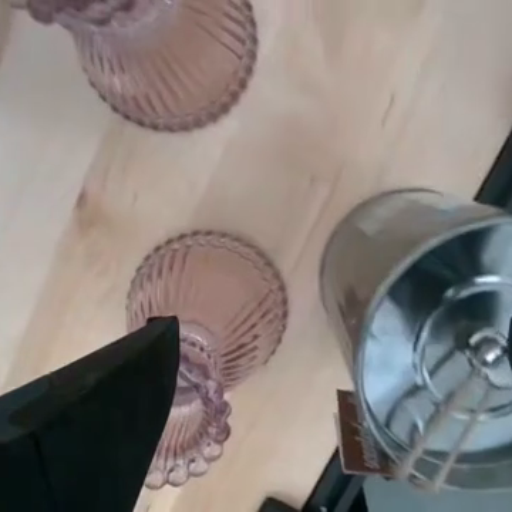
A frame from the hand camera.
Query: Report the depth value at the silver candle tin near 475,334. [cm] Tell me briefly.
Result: Around 12.4 cm.
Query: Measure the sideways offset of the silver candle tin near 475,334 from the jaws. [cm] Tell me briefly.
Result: Maybe 3.5 cm right.
